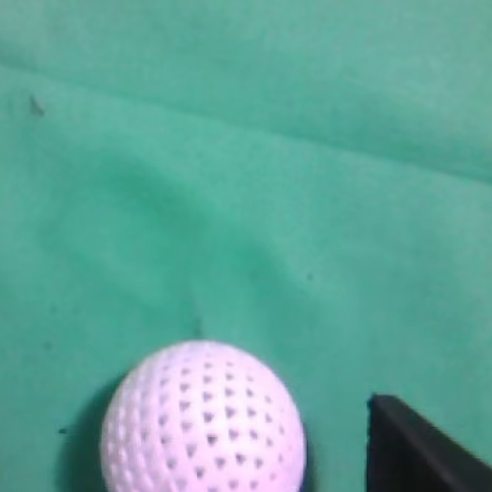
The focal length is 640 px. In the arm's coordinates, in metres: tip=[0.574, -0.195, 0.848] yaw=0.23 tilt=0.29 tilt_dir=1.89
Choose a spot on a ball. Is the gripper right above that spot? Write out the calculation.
Ball: pixel (202, 450)
Going straight down, the gripper lands at: (172, 387)
Error right in the picture ≈ 0.005 m
Error up in the picture ≈ -0.008 m
Picture right, in the arm's axes = (cos(yaw), sin(yaw)) = (cos(0.23), sin(0.23)) = (0.974, 0.228)
Picture up, in the arm's axes = (-sin(yaw), cos(yaw)) = (-0.228, 0.974)
Move = error right · picture right + error up · picture up = 0.005 · (0.974, 0.228) + (-0.008) · (-0.228, 0.974) = (0.007, -0.007) m
New position = tip + move = (0.574, -0.195) + (0.007, -0.007) = (0.581, -0.202) m
Length of the move = √(0.007² + (-0.007)²) = 0.010 m
Lined up (within 0.02 m)? 0.010 < 0.02, so yes
